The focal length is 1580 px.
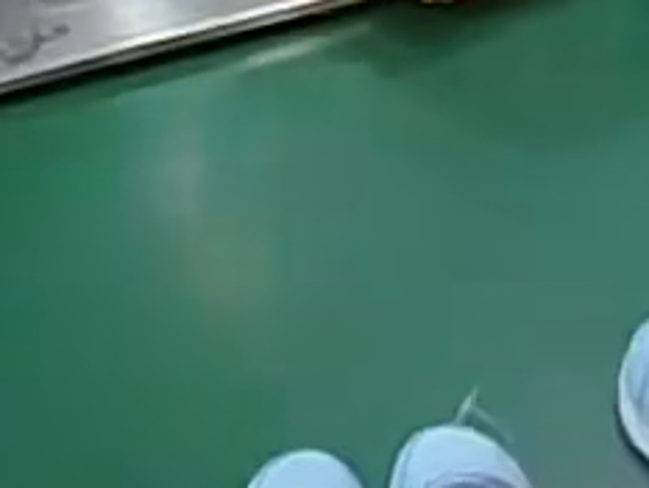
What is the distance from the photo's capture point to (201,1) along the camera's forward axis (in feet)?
4.370

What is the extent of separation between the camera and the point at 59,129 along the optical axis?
122.5 cm

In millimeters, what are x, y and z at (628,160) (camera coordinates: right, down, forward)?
(229, -63, 1192)

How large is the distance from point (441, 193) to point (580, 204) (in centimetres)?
10.6

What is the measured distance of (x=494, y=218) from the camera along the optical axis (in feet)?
3.949

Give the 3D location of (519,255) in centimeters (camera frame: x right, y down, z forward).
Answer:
(14.7, 0.8, 119.5)

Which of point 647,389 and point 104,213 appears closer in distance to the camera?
point 647,389

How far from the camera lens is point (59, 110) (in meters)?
1.233

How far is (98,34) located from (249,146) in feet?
0.506

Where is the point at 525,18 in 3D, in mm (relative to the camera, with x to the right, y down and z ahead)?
(162, -182, 1278)

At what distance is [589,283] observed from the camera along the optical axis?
117.6 centimetres

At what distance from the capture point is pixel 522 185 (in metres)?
1.206

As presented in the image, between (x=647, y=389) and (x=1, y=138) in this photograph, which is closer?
(x=647, y=389)

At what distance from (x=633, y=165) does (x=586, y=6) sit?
0.168 metres

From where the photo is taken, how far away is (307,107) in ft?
4.097

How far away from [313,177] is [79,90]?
0.200 meters

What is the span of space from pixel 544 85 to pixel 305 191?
0.674ft

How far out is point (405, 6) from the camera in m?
1.291

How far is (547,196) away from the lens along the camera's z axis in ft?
3.935

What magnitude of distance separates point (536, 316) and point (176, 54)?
1.193 feet
